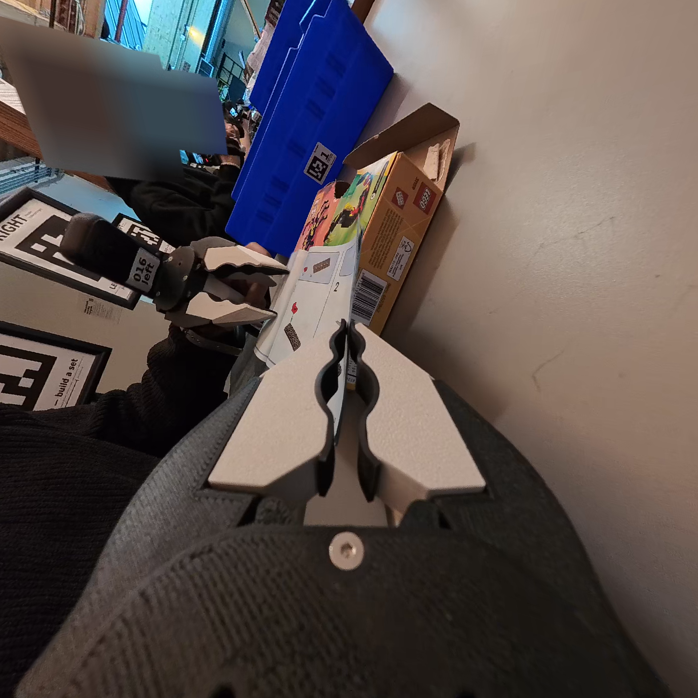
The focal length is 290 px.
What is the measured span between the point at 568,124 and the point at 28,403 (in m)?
0.948

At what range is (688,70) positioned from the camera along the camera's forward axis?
0.110 m

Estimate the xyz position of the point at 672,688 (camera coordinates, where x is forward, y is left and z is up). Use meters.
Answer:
(0.073, -0.081, -0.085)

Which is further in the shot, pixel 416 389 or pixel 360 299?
pixel 360 299

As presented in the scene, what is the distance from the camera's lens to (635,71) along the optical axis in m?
0.126

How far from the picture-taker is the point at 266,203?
0.390m

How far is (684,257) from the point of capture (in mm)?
95

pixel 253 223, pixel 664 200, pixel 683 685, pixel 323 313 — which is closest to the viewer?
pixel 683 685

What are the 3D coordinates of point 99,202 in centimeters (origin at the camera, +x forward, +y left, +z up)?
(391.2, 332.9, 195.9)

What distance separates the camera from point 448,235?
0.189 metres

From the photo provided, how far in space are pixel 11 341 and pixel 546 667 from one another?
0.940 meters

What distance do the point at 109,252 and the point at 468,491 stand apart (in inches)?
12.99

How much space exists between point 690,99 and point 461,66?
0.192 metres

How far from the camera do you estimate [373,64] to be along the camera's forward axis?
33.7 cm

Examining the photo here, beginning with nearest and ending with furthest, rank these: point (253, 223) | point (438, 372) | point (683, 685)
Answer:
point (683, 685) < point (438, 372) < point (253, 223)

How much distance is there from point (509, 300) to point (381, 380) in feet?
0.289

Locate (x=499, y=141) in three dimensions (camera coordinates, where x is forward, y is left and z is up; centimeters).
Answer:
(17.8, -9.2, 12.6)

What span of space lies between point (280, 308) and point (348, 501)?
16.1 cm

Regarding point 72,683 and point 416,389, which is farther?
point 416,389

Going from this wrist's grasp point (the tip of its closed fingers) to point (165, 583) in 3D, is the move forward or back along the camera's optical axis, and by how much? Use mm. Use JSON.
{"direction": "back", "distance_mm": 107}

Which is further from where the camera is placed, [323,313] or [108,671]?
[323,313]

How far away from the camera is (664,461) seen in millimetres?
86

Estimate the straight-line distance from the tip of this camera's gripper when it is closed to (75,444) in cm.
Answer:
36.8

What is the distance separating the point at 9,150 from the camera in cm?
409.1

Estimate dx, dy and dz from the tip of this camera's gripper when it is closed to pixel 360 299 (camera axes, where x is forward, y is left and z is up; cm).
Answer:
(4.3, -0.8, 1.9)

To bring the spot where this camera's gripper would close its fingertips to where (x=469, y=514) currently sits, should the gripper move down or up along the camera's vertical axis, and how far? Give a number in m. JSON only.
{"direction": "down", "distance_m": 0.048}

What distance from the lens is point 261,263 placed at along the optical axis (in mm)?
264
